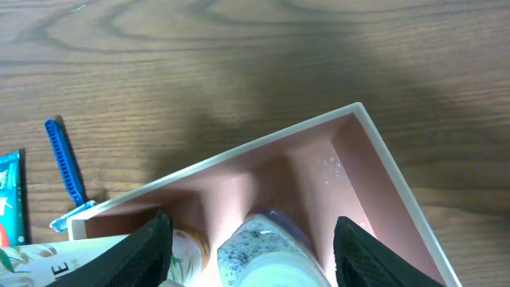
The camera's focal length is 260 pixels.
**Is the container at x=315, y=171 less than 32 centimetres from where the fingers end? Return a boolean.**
True

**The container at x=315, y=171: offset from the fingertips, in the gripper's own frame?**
Right 5.6 centimetres / down 5.0 centimetres / forward 13.1 centimetres

